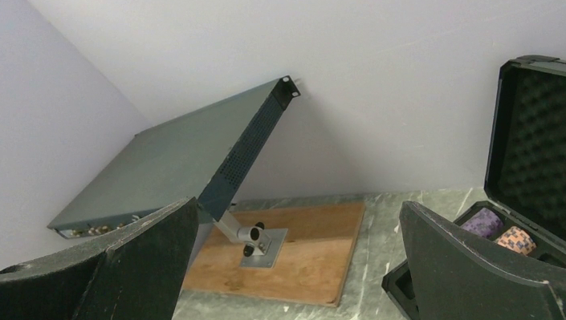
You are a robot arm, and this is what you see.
In camera coordinates, the spot at pixel (207, 104) has a depth of 763mm.
In camera coordinates, the spot at pixel (103, 123) has a depth of 821mm.
In camera coordinates, the spot at pixel (225, 9) has a depth of 570mm.
In camera coordinates, the spot at pixel (465, 134) has a depth of 541mm.
